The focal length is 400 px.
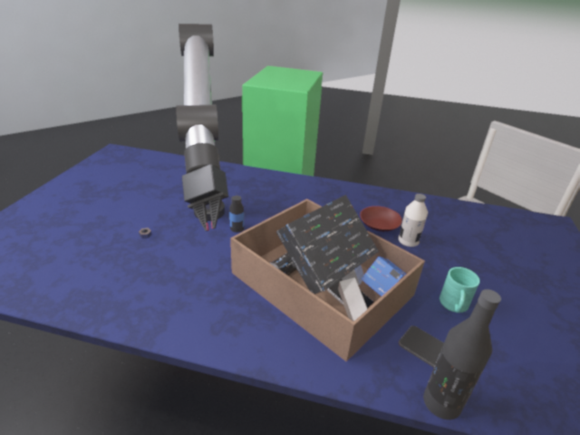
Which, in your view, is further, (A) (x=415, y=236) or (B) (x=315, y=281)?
(A) (x=415, y=236)

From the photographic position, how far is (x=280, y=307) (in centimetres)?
99.2

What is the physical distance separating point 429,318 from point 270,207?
0.65 metres

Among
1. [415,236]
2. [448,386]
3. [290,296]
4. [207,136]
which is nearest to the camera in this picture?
[448,386]

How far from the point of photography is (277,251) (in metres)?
1.19

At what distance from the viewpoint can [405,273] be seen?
3.422ft

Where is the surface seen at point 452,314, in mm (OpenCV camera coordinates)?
(416, 249, 1014)

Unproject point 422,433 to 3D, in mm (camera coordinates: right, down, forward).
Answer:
(484, 788, 1447)

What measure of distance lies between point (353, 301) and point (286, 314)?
17.0 centimetres

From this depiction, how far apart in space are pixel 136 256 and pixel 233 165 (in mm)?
640

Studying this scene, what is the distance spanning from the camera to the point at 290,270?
1.07 metres

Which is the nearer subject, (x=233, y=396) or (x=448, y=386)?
(x=448, y=386)

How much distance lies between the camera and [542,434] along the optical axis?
2.512ft

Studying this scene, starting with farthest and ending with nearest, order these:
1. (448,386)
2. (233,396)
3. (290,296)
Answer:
(233,396) > (290,296) > (448,386)

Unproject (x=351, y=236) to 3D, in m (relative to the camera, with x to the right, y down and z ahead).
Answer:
(0.153, 0.047, 0.993)

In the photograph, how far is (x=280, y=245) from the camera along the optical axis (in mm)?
1212

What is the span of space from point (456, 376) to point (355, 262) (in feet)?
1.12

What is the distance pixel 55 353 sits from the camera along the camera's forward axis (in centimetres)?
164.8

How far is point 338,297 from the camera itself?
3.376ft

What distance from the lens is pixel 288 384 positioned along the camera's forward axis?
82.7cm

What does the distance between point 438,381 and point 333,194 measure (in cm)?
85.0

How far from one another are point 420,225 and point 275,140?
1.05m

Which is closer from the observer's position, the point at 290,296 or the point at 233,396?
the point at 290,296
